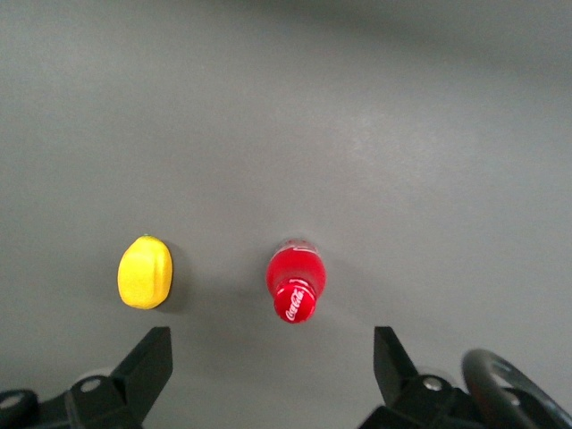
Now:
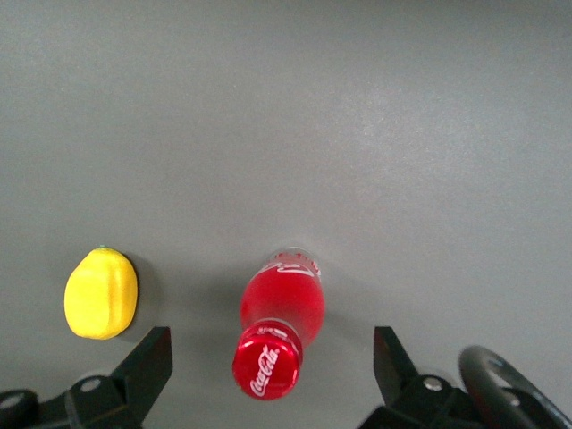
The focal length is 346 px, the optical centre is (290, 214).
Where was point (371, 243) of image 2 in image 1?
[359, 234]
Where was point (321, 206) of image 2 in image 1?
[320, 205]
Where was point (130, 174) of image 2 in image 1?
[167, 177]
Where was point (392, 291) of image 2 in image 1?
[376, 272]
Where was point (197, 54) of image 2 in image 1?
[223, 82]
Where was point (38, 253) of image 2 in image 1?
[90, 240]
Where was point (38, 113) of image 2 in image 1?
[92, 126]
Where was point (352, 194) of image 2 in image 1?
[345, 195]
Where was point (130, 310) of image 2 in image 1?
[167, 286]
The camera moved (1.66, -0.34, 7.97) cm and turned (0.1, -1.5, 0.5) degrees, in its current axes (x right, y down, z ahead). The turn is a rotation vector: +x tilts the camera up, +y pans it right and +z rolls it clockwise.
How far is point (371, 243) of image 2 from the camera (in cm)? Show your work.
Same point in image 1: (359, 234)
Lens distortion: small
With the camera's turn undone = (359, 234) rotated by (-0.1, 1.5, -0.5) degrees = (369, 234)
Disparity in y = 234 - 243 = -9 px, too small to triangulate
Estimated depth ≈ 30.4 cm
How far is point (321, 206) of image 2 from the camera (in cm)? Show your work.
Same point in image 1: (320, 205)
Lens distortion: small
With the camera's turn undone = (320, 205) rotated by (-0.1, 1.5, -0.5) degrees = (329, 205)
Disparity in x = 329 - 321 = 8 px, too small to triangulate
Estimated depth ≈ 30.5 cm
